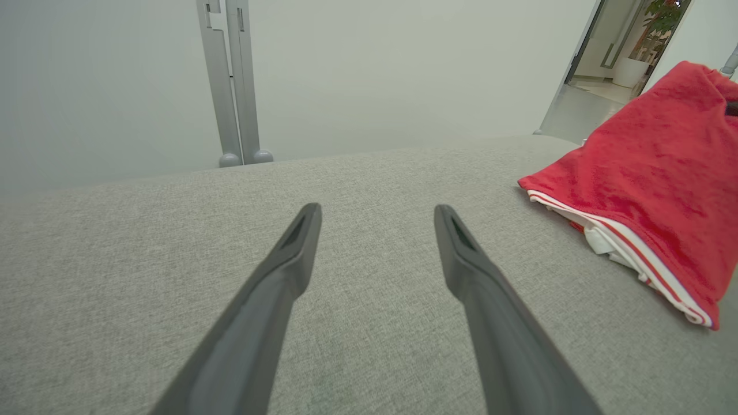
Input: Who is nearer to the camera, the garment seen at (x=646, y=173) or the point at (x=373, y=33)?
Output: garment seen at (x=646, y=173)
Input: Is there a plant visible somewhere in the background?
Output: Yes, there is a leafy plant in the background at the top right.
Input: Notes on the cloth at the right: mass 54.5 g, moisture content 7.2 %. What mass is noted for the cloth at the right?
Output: 54.5 g
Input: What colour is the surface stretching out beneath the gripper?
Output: Grey
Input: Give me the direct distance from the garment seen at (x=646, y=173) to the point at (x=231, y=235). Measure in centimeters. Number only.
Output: 36.6
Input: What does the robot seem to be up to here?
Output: It seems to be handling a piece of fabric on a flat, cloth-like surface.
